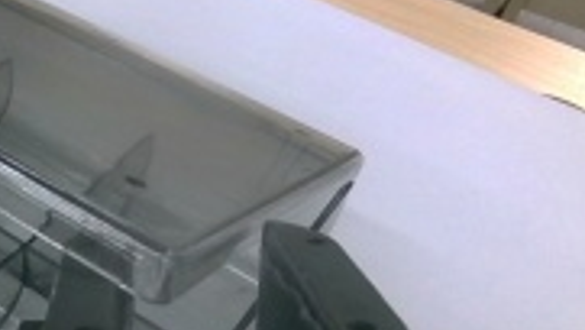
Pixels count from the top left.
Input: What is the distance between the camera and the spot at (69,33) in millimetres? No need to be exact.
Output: 198
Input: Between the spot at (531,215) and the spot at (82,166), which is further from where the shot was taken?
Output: spot at (531,215)
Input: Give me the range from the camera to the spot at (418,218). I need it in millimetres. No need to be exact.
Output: 260
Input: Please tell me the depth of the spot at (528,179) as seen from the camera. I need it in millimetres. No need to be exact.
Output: 294
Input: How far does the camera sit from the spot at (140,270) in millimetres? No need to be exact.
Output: 91
